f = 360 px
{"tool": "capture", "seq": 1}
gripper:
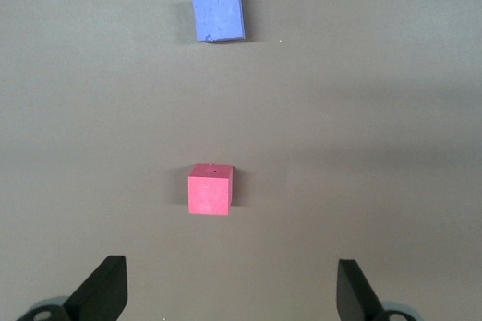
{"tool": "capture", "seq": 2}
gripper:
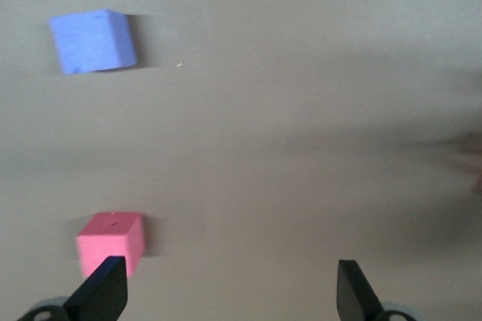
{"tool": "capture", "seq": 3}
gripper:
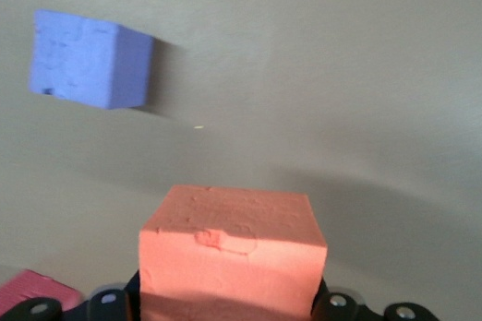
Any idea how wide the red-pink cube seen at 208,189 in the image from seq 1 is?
about 6.5 centimetres
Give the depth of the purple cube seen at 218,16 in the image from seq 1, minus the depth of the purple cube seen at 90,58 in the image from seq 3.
22.4 centimetres
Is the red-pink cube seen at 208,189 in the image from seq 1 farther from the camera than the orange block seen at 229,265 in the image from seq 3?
yes
